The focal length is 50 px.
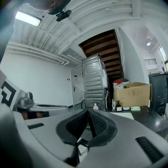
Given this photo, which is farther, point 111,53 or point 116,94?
point 111,53

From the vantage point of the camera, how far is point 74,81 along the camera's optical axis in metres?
2.955

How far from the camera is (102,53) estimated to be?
1.567 m

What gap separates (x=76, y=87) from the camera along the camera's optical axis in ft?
9.809

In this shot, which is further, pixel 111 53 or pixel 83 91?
pixel 83 91

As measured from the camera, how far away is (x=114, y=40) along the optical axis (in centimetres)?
111.7

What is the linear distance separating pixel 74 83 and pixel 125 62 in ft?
8.726

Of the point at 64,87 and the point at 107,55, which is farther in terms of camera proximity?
the point at 64,87

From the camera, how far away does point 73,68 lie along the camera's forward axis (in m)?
2.979

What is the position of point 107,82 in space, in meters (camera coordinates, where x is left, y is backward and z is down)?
(-0.582, -1.153, -0.038)

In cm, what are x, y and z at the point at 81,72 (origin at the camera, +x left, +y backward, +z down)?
(18.3, -356.1, -82.2)

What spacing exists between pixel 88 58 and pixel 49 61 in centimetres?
181.0

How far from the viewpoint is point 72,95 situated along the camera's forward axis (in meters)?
2.660

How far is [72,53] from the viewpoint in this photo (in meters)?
2.061

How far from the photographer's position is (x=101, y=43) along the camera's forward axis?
1.362 meters

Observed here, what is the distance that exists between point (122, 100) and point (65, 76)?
2523 millimetres

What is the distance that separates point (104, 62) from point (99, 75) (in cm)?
120.1

